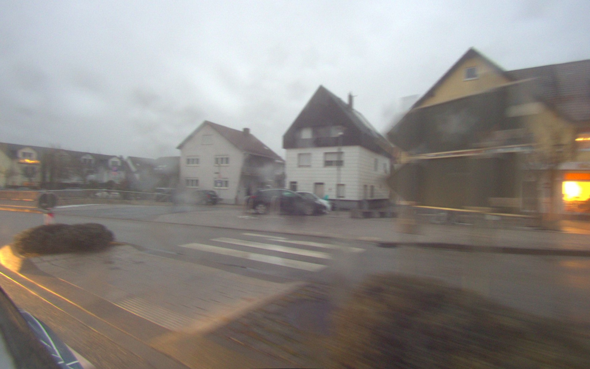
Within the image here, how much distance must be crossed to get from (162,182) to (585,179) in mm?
54600

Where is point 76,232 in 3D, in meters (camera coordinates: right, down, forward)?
(-4.39, 0.98, 6.30)

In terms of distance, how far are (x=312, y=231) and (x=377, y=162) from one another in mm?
28011

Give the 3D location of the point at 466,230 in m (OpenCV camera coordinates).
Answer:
(5.89, 1.52, 10.26)

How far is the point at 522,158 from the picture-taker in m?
2.14

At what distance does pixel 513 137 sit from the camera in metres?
2.19

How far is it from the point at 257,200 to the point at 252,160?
79.3ft

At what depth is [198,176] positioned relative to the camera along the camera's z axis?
39427mm

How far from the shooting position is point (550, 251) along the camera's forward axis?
7.25 metres

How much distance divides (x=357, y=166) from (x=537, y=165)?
2864 cm

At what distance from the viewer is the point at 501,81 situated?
89.1 inches

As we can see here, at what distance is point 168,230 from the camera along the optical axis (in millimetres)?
10135

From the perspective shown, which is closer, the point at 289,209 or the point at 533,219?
the point at 533,219

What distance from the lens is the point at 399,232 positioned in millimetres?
9582

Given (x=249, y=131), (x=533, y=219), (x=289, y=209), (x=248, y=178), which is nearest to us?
(x=533, y=219)

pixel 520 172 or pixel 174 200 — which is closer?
pixel 520 172

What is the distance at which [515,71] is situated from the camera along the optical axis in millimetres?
2160

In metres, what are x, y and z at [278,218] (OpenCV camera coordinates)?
(-0.52, 1.54, 13.81)

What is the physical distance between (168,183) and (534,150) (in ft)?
203

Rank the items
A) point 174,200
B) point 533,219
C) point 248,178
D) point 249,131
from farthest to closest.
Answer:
point 249,131, point 248,178, point 174,200, point 533,219

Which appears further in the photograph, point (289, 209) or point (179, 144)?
point (179, 144)

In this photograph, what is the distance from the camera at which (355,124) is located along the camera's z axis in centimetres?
3020

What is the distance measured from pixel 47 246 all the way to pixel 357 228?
8768 millimetres
